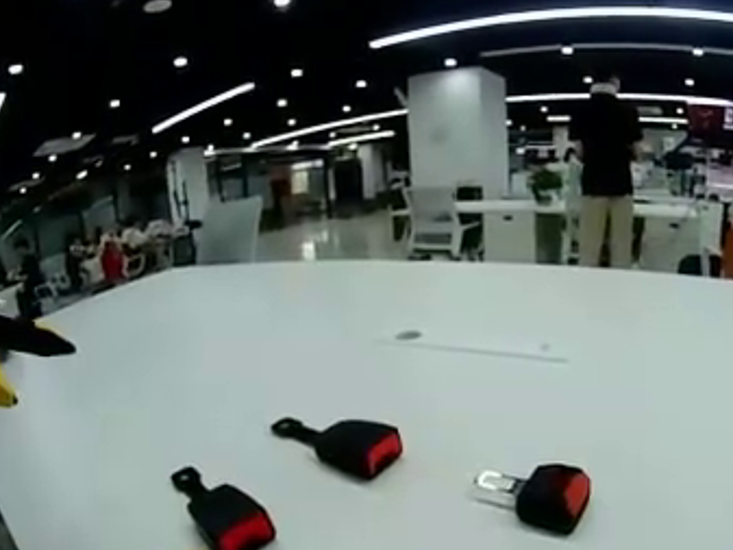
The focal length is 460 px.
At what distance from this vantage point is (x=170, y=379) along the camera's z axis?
0.676 metres

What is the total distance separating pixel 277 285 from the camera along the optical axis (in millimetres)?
1278

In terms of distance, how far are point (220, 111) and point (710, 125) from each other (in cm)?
620.7

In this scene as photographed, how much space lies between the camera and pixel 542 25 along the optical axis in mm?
4326

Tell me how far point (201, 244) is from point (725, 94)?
643.0 centimetres

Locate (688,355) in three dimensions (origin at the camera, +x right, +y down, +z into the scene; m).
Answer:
(0.427, 0.094, 0.498)

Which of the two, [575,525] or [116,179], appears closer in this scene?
[575,525]

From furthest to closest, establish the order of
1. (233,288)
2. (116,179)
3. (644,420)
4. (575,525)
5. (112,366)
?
(116,179) > (233,288) > (112,366) > (644,420) > (575,525)

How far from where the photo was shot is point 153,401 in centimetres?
60.5

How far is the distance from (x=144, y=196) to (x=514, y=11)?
5.485m

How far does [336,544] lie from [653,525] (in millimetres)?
234

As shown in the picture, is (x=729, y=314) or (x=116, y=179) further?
(x=116, y=179)

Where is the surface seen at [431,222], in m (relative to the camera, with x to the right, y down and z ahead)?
(0.506, -0.420, 3.623)

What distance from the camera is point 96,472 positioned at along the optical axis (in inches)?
16.76

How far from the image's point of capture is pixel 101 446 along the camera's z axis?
0.484 meters

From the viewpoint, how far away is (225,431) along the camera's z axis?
48.7 centimetres

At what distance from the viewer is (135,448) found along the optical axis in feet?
1.543

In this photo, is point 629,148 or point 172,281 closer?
point 172,281

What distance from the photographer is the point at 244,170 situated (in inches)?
262.15

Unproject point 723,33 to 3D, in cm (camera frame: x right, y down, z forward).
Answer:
(354.6, -293.4, 338.3)

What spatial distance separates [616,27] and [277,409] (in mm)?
5326

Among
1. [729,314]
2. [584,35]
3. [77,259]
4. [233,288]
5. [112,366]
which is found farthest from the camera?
[77,259]

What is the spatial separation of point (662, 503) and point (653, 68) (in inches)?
249.72
